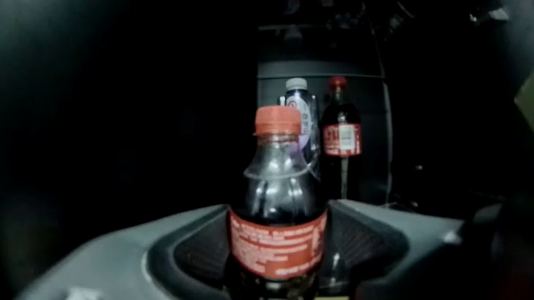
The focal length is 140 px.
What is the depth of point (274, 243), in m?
0.062
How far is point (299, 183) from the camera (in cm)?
7.4
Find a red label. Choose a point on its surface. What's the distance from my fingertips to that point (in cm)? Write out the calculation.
Where the fingertips would meet: pixel (287, 198), depth ≈ 11.0 cm
Red label: pixel (341, 138), depth ≈ 20.8 cm
Ahead = object depth − fingertip depth = 20.8 − 11.0 = 9.8 cm
Right of the fingertips ≈ 9.0 cm
Down from the fingertips ≈ -4.6 cm
Straight-line distance = √(ahead² + right² + down²) = √(9.8² + 9.0² + (-4.6)²) = 14.1 cm
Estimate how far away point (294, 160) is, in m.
0.081
